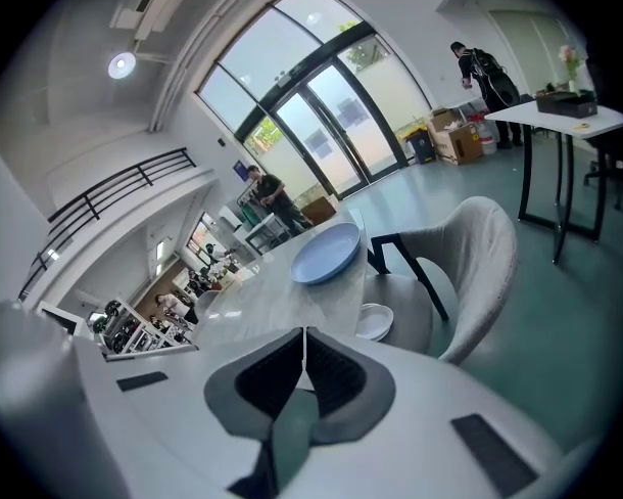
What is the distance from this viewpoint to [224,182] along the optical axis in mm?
3329

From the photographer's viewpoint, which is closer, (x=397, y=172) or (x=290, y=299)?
(x=290, y=299)

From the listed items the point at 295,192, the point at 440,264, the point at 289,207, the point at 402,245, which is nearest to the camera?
the point at 440,264

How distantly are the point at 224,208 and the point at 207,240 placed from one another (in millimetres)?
2041

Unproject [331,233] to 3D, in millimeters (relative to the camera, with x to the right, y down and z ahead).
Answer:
(69, -55, 530)

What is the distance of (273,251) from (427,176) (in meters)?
2.420

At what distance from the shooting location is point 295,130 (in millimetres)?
2680

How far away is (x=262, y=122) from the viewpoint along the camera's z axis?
2.648 meters

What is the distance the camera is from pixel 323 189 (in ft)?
10.611

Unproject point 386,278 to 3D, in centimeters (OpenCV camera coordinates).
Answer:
(32.2, 12.4, 62.0)

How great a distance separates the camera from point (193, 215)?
4.168 meters

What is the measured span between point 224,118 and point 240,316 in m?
4.270

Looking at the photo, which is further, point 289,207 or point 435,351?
point 289,207

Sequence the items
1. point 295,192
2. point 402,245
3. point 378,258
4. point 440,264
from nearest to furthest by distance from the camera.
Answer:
1. point 440,264
2. point 402,245
3. point 378,258
4. point 295,192

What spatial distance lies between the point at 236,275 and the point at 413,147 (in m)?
3.207

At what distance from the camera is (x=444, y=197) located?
134.4 centimetres

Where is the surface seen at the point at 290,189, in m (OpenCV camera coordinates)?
(-0.486, -1.405, 3.470)

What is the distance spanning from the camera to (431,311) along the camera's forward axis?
1.375 feet

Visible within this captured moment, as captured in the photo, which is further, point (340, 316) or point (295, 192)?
point (295, 192)

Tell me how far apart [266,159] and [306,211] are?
5.248ft

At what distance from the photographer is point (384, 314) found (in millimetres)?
491

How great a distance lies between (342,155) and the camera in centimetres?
280.3

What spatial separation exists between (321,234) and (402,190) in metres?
2.131
